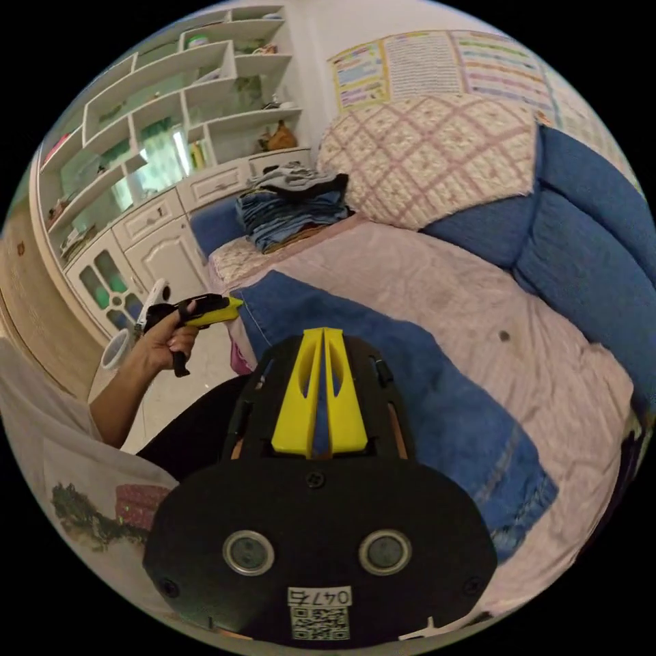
Report the depth value at the surface at (192, 469). Measure in cm.
37.9
From where this photo was taken, how far away is the surface at (199, 266) in cm?
180.7
Estimate how far from the lens the surface at (473, 438) is. Measure in cm.
30.0
Do you think the surface at (449, 311) or the surface at (484, 357) is closer to the camera?
surface at (484, 357)
